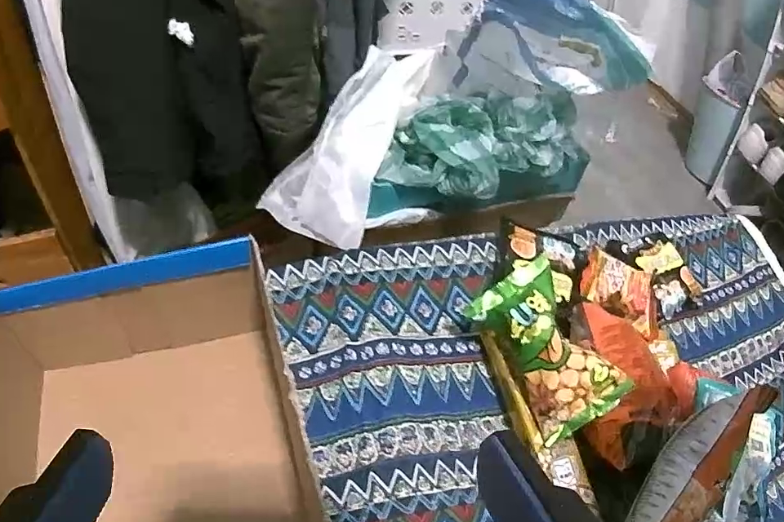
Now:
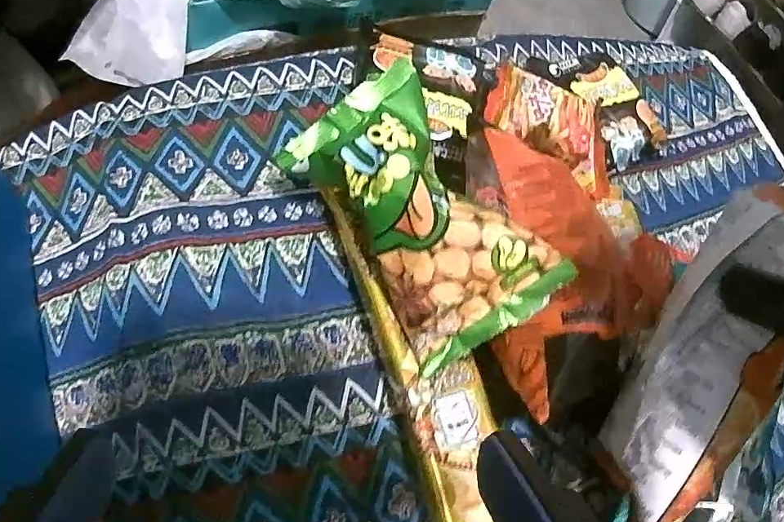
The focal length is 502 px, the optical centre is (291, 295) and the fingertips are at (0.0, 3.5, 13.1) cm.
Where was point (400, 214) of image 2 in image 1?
[542, 349]
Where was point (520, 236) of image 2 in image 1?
[605, 364]
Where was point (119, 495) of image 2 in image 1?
[350, 520]
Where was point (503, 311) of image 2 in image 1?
[593, 407]
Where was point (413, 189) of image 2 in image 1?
[552, 335]
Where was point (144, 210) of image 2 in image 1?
[369, 338]
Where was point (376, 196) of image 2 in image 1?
[529, 338]
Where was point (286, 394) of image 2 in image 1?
[461, 459]
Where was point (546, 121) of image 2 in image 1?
[619, 289]
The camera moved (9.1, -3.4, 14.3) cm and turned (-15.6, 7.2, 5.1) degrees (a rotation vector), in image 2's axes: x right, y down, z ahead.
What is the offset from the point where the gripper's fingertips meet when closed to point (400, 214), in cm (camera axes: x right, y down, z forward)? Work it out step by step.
In image 1: (542, 349)
Lens distortion: too large to triangulate
Estimated depth ≈ 19.9 cm
Right of the camera = (x − centre x) × depth / focal length = (400 − 291) × 19.9 / 502 = 4.3 cm
Down from the camera = (y − centre y) × depth / focal length = (214 − 295) × 19.9 / 502 = -3.2 cm
From the fingertips = (right, down, depth) − fingertips = (4.3, -3.2, 19.9) − (0.0, 3.5, 13.1) = (4.3, -6.7, 6.8) cm
Is that point where the fingertips would close? no
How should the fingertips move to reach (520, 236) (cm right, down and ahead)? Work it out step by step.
In image 1: (605, 364)
Lens distortion: too large to triangulate
Estimated depth ≈ 19.3 cm
Right of the camera ≈ 9.5 cm
Down from the camera ≈ -2.5 cm
From the fingertips = (right, down, depth) − fingertips = (9.5, -2.5, 19.3) − (0.0, 3.5, 13.1) = (9.5, -6.0, 6.2) cm
Is that point where the fingertips would close? no
